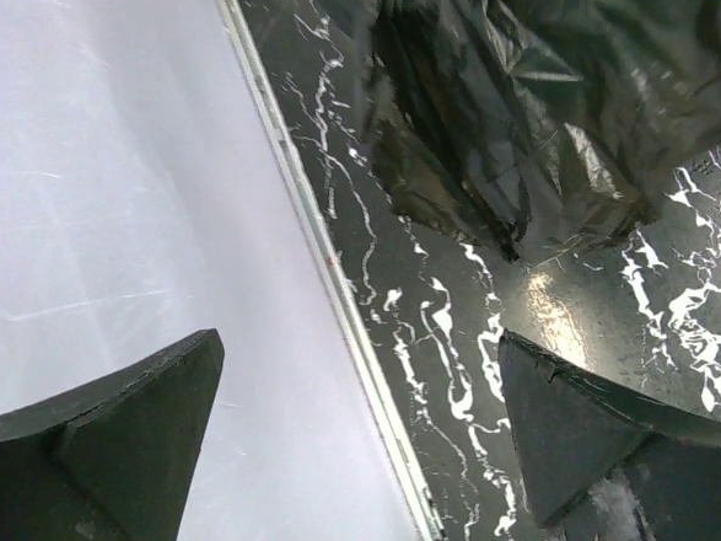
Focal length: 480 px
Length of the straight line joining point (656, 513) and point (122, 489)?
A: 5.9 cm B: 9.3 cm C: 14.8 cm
B
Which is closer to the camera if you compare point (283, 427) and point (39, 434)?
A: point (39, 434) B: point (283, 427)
A
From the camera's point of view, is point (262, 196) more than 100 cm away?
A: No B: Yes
A
